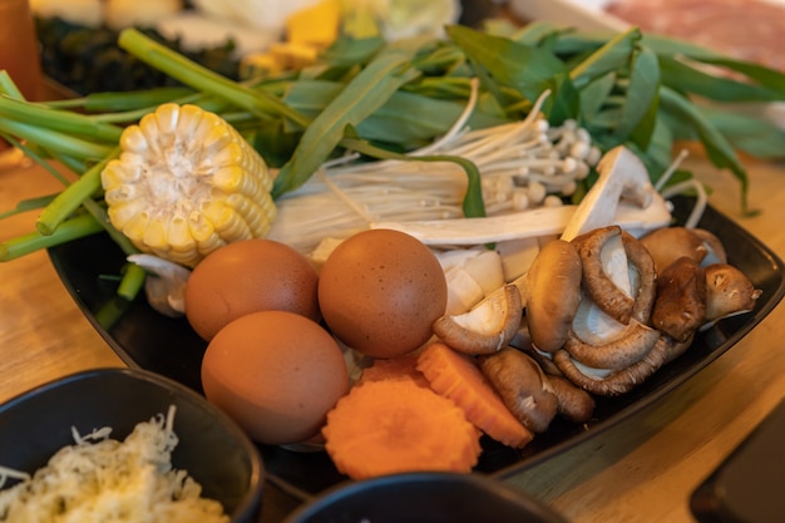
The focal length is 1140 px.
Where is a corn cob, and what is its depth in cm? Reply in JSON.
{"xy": [187, 184], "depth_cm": 44.1}
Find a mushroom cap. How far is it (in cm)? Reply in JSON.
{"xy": [553, 294], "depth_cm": 39.3}
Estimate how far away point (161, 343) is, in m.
0.434
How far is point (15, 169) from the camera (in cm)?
56.9
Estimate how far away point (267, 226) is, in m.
0.458
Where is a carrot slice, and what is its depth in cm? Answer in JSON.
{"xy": [399, 432], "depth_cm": 36.6}
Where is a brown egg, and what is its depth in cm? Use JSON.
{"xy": [275, 375], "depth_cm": 36.6}
